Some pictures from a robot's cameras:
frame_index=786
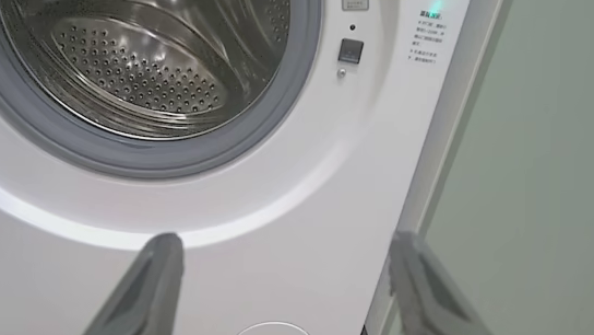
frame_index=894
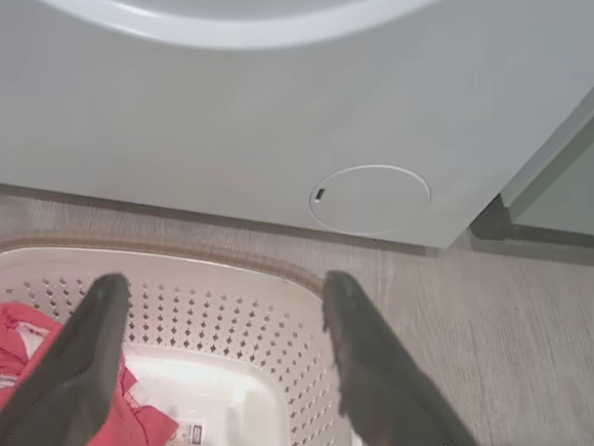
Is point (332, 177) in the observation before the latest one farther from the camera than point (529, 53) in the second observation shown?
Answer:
Yes
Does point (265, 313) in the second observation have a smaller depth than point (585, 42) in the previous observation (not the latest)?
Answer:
Yes
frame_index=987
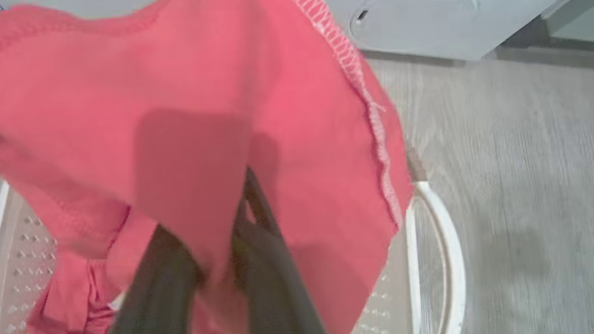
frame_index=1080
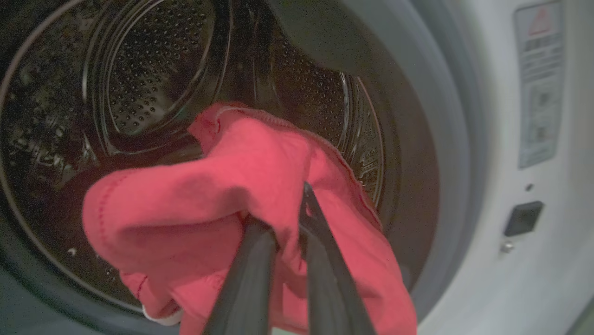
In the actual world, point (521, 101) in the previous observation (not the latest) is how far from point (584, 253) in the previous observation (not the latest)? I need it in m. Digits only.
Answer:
0.179
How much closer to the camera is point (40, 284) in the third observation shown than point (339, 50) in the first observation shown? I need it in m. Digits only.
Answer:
0.268
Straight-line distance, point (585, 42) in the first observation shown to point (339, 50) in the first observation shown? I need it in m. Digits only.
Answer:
0.247
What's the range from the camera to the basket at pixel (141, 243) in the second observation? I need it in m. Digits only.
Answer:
0.351
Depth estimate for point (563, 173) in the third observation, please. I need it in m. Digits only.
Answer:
0.484
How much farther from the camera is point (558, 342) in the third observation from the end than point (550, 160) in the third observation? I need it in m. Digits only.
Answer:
0.080
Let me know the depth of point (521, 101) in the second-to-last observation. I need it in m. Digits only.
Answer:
0.498
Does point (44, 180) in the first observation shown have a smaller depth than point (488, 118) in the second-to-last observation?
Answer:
No
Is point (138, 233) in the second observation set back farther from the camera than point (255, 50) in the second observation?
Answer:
Yes
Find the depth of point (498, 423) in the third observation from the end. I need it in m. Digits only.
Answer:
0.494
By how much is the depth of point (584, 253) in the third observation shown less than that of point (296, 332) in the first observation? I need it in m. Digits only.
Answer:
0.210
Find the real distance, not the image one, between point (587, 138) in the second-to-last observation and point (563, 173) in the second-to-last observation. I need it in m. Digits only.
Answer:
0.062
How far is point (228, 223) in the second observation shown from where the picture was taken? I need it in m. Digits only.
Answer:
0.553
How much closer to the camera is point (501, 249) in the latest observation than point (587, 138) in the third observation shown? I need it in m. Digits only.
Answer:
0.376
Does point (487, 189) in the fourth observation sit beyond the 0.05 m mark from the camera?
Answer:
Yes
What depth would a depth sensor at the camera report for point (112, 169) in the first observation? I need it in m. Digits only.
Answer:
0.561
